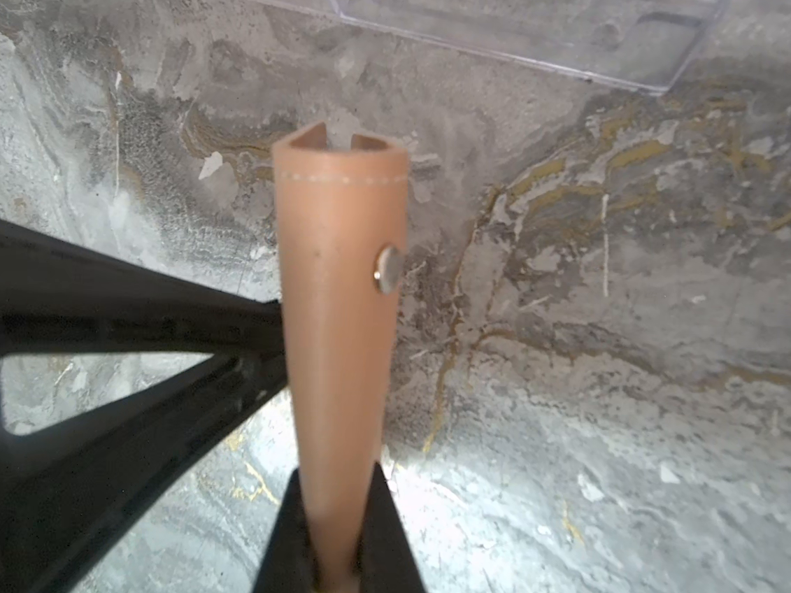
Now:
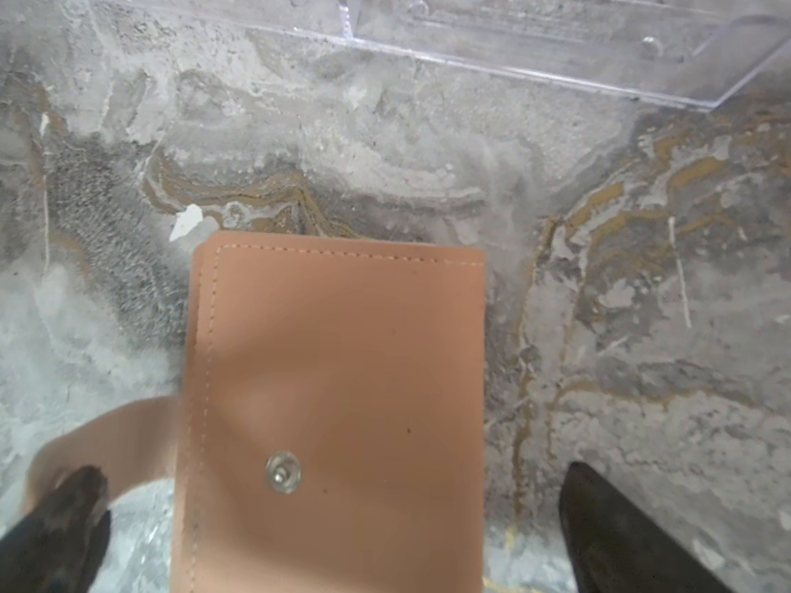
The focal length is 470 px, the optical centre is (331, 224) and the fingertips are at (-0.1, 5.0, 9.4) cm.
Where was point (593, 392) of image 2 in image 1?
[510, 340]
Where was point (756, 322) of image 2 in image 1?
[670, 299]
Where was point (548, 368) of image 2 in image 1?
[475, 314]
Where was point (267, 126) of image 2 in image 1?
[274, 90]
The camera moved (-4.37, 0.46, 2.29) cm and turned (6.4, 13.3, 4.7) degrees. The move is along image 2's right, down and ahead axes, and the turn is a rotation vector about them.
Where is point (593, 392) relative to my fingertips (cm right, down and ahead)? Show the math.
In image 1: (510, 340)
Lens distortion: small
With the camera's turn undone = (510, 340) rotated by (-6.4, -13.3, -4.7) degrees = (407, 378)
Shift in x = 407 - 593 = -186 px
Pixels from centre = 407 - 331 = 76 px
Depth = (focal length * move right - pixels from centre * move ahead) / shift = (470 * (-4.37) - 76 * 2.29) / (-186) = (-2053.9 - 174.04) / (-186) = -2227.94 / (-186) = 12.0 cm
Right of the camera: about 6.8 cm
Down from the camera: about 4.0 cm
From the fingertips = (right, down, depth) - fingertips = (6.8, 4.0, 12.0) - (-0.1, 5.0, 9.4) = (6.9, -1.0, 2.6) cm
If I closed now, would that point be between the fingertips? no
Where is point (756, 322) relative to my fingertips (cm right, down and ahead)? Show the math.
In image 1: (670, 299)
Lens distortion: small
With the camera's turn undone = (670, 299) rotated by (-6.4, -13.3, -4.7) degrees = (537, 320)
Shift in x = 537 - 756 = -219 px
Pixels from centre = 537 - 331 = 206 px
Depth = (focal length * move right - pixels from centre * move ahead) / shift = (470 * (-4.37) - 206 * 2.29) / (-219) = (-2053.9 - 471.74) / (-219) = -2525.64 / (-219) = 11.5 cm
Right of the camera = (x - centre x) * depth / focal length = (756 - 331) * 11.5 / 470 = 10.4 cm
Down from the camera = (y - centre y) * depth / focal length = (322 - 224) * 11.5 / 470 = 2.4 cm
From the fingertips = (right, down, depth) - fingertips = (10.4, 2.4, 11.5) - (-0.1, 5.0, 9.4) = (10.5, -2.6, 2.1) cm
If I closed now, would that point be between the fingertips? no
